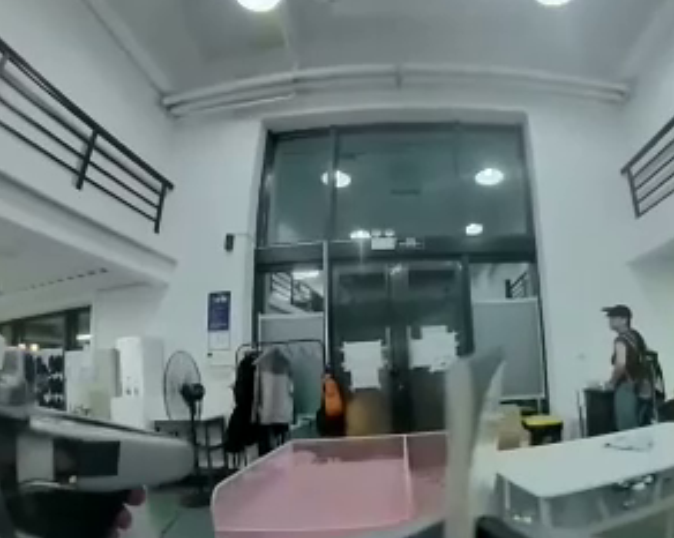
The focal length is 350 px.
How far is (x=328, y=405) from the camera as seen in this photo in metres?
3.516

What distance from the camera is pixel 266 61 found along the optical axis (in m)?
4.556

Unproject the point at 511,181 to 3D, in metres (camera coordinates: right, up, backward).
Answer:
(2.171, 1.242, -4.179)

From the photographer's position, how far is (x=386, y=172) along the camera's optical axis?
462.7 centimetres

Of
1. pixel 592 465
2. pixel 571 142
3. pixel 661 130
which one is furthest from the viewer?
pixel 571 142

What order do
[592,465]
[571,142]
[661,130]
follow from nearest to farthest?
[592,465], [661,130], [571,142]

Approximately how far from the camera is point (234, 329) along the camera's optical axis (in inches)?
166.34

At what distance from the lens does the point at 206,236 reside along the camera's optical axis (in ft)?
15.255

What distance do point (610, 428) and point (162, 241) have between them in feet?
18.385

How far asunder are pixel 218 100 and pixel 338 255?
2.712 metres

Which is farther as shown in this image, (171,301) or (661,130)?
(171,301)

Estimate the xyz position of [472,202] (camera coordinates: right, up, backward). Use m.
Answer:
(1.641, 0.902, -4.220)

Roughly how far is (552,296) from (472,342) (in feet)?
3.586

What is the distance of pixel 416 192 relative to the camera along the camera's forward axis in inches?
174.69

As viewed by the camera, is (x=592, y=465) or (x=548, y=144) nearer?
(x=592, y=465)

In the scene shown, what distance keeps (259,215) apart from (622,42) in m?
5.041

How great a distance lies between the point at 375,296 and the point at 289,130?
8.930ft

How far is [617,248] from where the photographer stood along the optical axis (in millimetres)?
3271

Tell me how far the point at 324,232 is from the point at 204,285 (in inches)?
62.42

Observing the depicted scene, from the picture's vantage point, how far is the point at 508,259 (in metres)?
3.849

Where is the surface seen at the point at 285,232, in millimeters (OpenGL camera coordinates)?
(-664, 470, -4732)

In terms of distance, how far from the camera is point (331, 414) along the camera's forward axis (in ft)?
11.459
